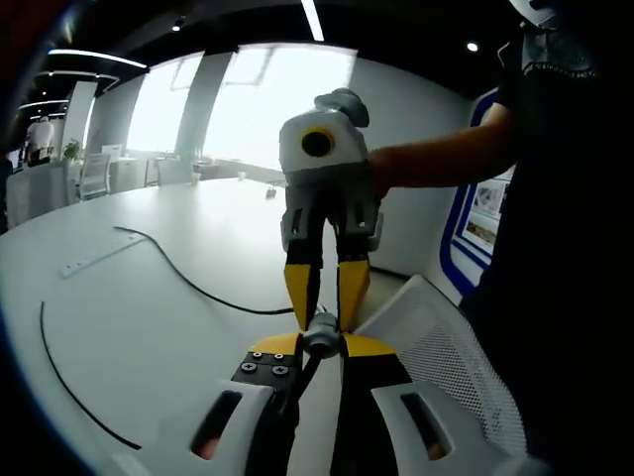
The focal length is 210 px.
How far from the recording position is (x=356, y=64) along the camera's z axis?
1.82 m

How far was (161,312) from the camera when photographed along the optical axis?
0.26m

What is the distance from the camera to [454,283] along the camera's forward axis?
5.183 ft

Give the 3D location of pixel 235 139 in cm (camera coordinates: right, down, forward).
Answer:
(-119.0, -141.8, 251.5)

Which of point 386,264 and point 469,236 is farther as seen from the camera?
point 386,264

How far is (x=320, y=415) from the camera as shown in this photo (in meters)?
0.20

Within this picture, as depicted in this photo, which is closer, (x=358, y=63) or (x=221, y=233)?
(x=221, y=233)

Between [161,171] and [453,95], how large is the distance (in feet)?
9.81

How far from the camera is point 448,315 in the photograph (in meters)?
0.22

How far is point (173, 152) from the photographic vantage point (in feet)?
8.81

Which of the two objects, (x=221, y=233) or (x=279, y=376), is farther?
(x=221, y=233)

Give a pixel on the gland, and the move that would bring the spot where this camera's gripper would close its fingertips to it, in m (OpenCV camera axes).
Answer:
(319,338), offset (-0.004, -0.002, -0.004)

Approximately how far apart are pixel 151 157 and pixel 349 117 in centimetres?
430.4

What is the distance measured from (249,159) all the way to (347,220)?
2821mm

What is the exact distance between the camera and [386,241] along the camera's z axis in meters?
2.35

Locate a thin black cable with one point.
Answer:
(305,375)

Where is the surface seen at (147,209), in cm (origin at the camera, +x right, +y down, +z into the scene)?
(-69.5, -12.5, 62.2)

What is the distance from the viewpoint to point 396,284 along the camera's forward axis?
228.5cm

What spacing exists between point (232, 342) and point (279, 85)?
2931 millimetres
